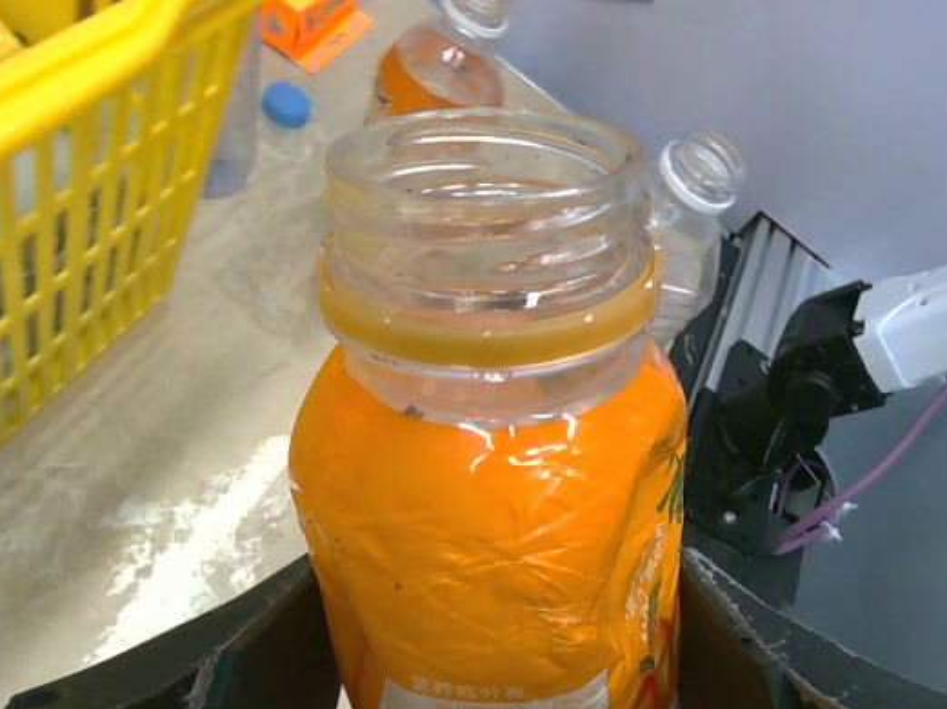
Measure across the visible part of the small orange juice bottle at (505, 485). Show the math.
Real size: about 5.3 cm
Edges: (292, 477), (683, 492)
Size in the image = sqrt((683 - 292)^2 + (492 - 477)^2) = 391 px
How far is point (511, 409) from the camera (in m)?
0.080
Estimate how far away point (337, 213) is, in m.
0.076
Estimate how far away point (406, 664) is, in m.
0.092
